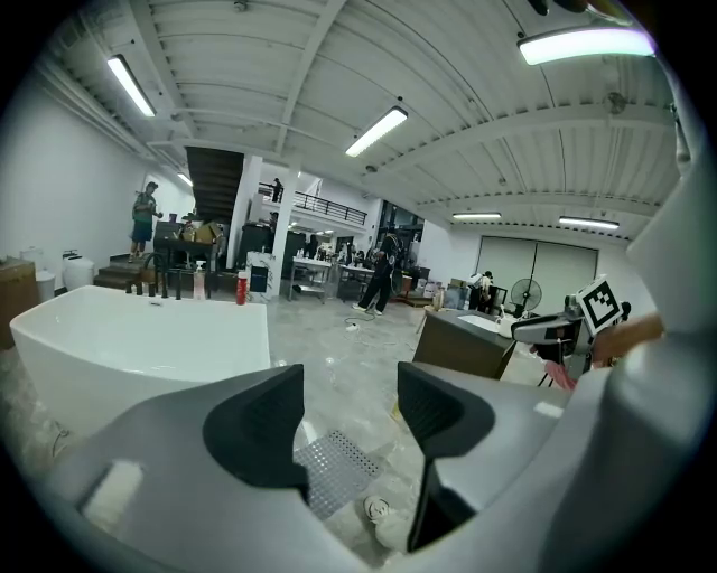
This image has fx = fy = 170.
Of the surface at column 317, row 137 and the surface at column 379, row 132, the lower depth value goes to the surface at column 379, row 132.
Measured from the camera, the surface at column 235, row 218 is 2.7 meters away.
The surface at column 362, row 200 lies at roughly 5.7 meters from the camera.
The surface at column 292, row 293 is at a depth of 3.4 meters.
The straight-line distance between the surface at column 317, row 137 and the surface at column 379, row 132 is 1.1 meters.
